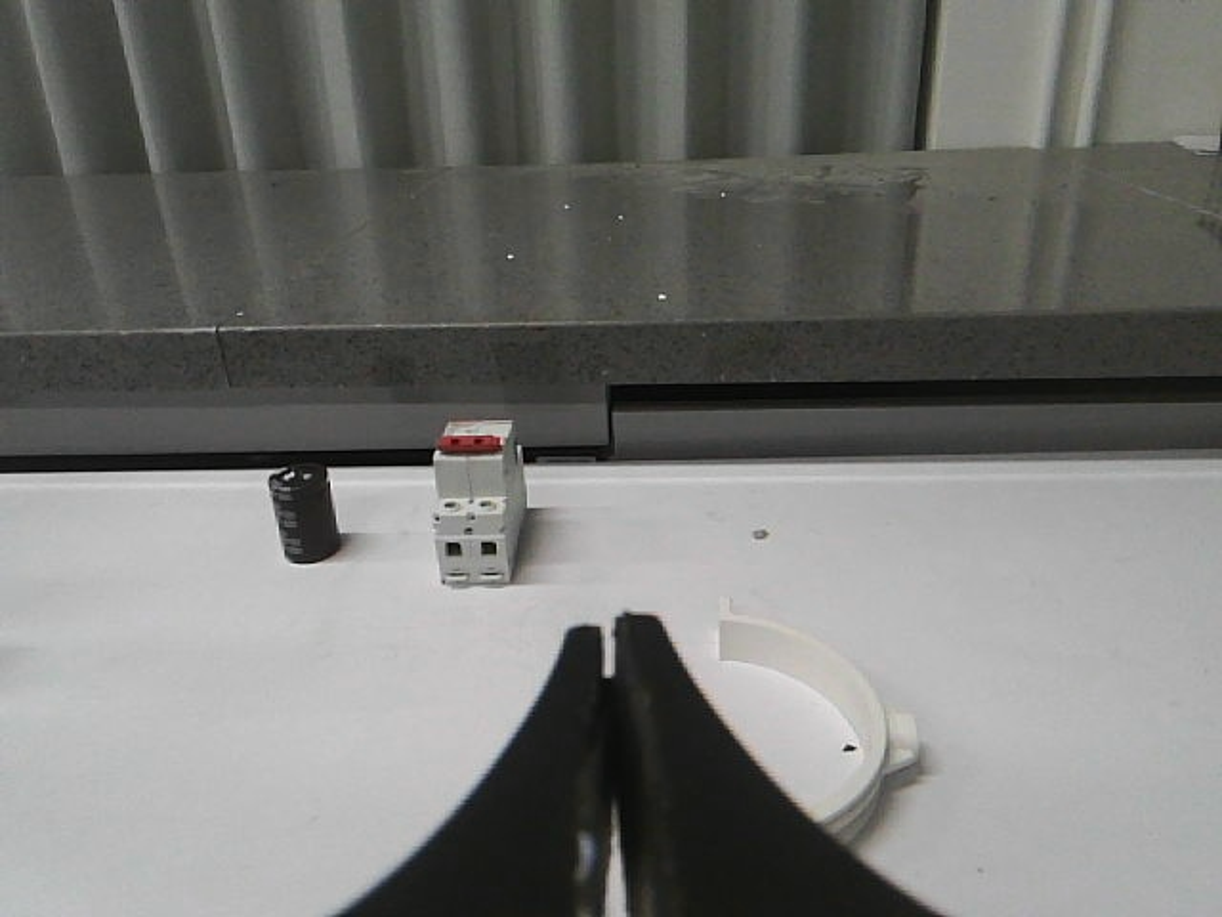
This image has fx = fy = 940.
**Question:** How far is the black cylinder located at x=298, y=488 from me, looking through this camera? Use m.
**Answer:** ~0.486 meters

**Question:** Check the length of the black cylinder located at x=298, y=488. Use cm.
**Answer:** ~5.3 centimeters

